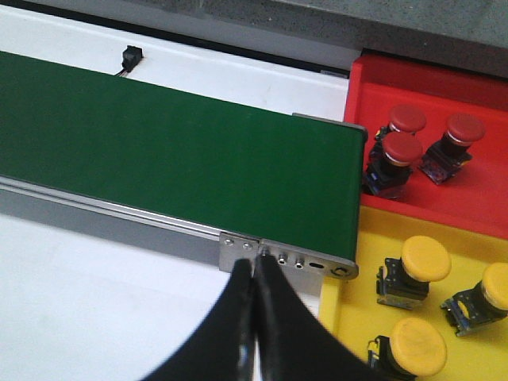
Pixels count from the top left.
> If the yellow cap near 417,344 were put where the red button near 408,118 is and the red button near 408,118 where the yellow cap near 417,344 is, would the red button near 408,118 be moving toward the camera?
yes
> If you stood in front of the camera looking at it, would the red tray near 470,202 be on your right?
no
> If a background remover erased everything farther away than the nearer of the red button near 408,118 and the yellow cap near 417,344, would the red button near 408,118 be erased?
yes
